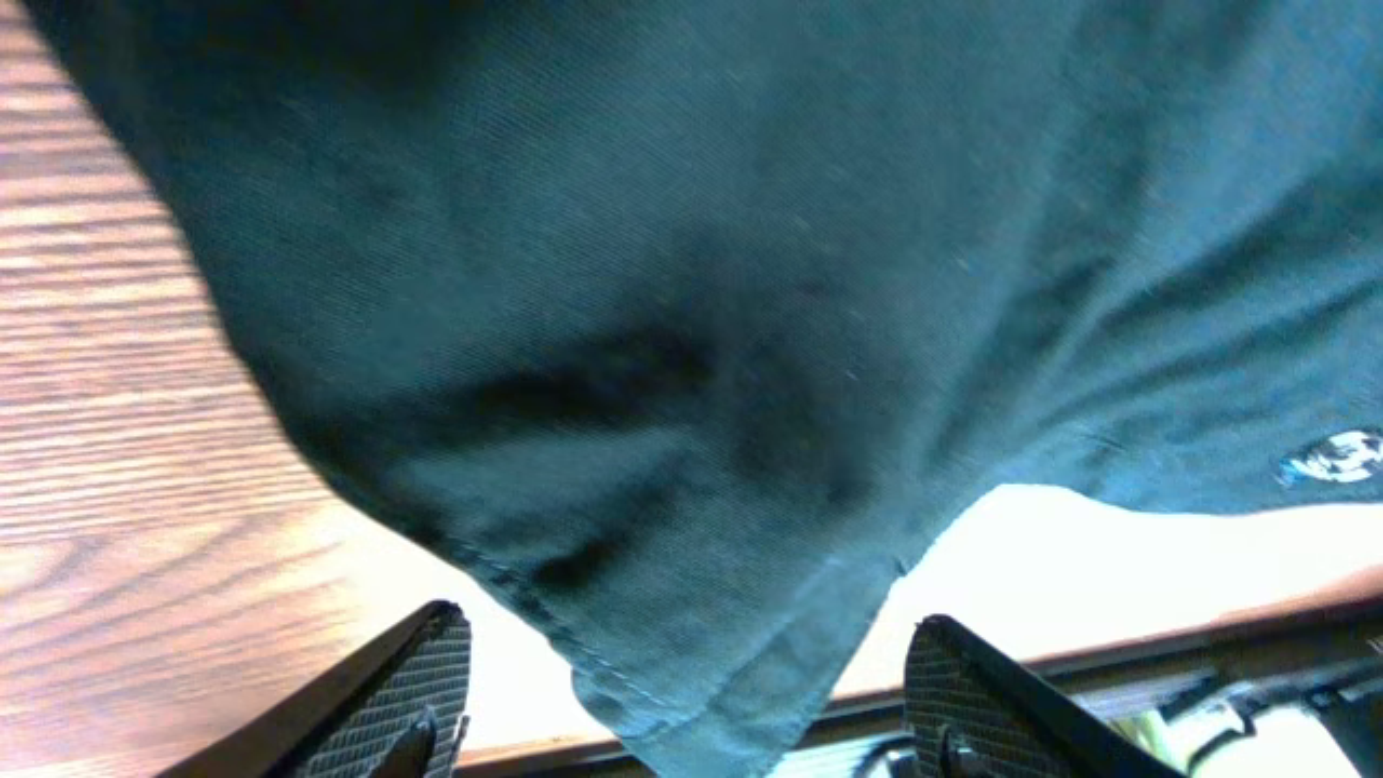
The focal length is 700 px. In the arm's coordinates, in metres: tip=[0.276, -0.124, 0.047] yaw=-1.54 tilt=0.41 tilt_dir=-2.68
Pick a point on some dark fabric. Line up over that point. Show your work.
Dark fabric: at (707, 277)
Spot straight below the gripper: (641, 376)
Gap right in the image ≈ 0.013 m
Gap up in the image ≈ 0.019 m
Image right, in the arm's axes = (cos(yaw), sin(yaw)) = (cos(-1.54), sin(-1.54)) = (0.031, -1.000)
Image up, in the arm's axes = (-sin(yaw), cos(yaw)) = (1.000, 0.031)
Move = gap right · image right + gap up · image up = 0.013 · (0.031, -1.000) + 0.019 · (1.000, 0.031) = (0.019, -0.012) m
Target = tip + move = (0.276, -0.124) + (0.019, -0.012) = (0.295, -0.136) m
Length of the move = √(0.019² + (-0.012)²) = 0.022 m
Already lined up (within 0.02 m)? 0.022 ≥ 0.02, so no
